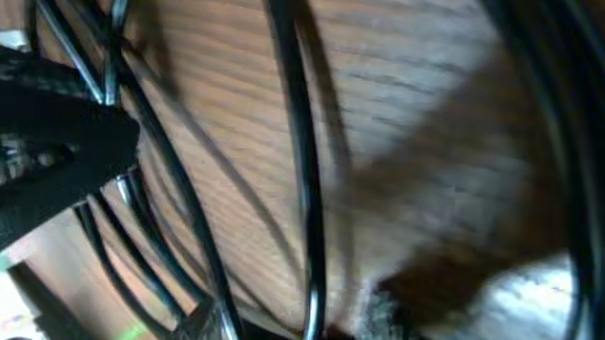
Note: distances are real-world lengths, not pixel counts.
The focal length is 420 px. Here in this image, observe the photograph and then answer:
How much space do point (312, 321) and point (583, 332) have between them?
0.186ft

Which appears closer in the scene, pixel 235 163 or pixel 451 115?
pixel 451 115

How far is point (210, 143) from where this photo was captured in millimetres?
112

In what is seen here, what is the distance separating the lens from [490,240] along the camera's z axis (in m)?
0.070

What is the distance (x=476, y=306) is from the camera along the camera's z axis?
0.255ft

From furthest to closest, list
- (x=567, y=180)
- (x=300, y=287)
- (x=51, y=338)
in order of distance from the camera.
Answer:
(x=51, y=338) > (x=300, y=287) > (x=567, y=180)

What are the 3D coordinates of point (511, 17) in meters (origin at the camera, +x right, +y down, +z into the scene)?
(0.026, -0.019, 0.055)

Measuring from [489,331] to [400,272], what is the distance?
1.9cm

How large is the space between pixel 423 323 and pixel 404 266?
0.046 feet

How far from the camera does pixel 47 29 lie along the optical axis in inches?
5.92

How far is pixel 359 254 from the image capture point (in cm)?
9.2

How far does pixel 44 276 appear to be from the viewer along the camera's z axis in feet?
1.404

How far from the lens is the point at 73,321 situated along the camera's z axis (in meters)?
0.409

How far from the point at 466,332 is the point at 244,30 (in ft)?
0.243

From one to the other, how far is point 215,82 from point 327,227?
4.3 cm

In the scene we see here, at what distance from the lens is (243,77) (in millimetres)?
92

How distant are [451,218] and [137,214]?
0.398 ft

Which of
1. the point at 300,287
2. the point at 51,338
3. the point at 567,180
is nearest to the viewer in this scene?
the point at 567,180

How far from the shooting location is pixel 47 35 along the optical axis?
0.153 metres

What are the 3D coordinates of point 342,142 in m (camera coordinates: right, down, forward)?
(0.007, -0.005, 0.082)

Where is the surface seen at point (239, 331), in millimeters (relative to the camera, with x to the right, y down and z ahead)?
(-20, 51, 129)

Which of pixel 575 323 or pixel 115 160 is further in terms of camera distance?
pixel 115 160
